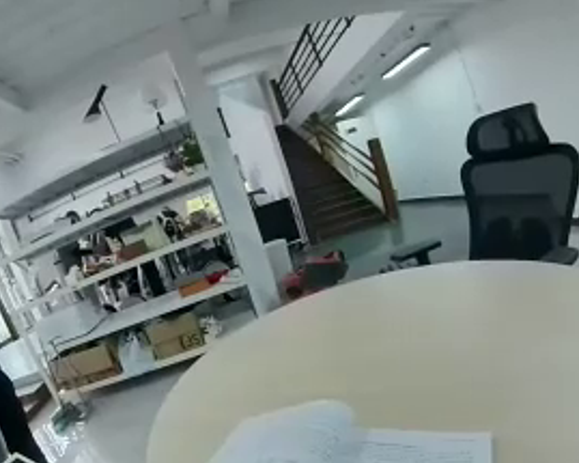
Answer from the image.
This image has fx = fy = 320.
- How far apart are point [384, 175] and point [302, 459] in real space, point to point? Reply in plain English.
- The direct distance between point [384, 175] and point [302, 459] works out to 5.29 m.
- In this image, which is closer: point [18, 242] or point [80, 334]? Reply in plain English.
- Between point [18, 242] and point [80, 334], the one more in the foreground is point [80, 334].
- Which object lies further away from the lens, point [302, 459] or point [57, 358]? Reply in plain English.
- Measured from the camera, the farther of point [302, 459] and point [57, 358] is point [57, 358].
- What's the camera depth reading for point [67, 429]? Reply in plain English.
- The camera sees point [67, 429] at a depth of 1.78 m.
- depth of point [478, 194]
Reply in plain English.
- As far as I can tell, point [478, 194] is 1.39 m from the camera.
- What's the camera's distance to point [384, 175]? Reply in plain English.
- From the viewpoint of this photo, point [384, 175] is 5.28 m away.
- From point [67, 429], how far is point [80, 334]? Reply in plain English.
- The estimated distance from point [80, 334] to point [67, 429] is 0.78 m.
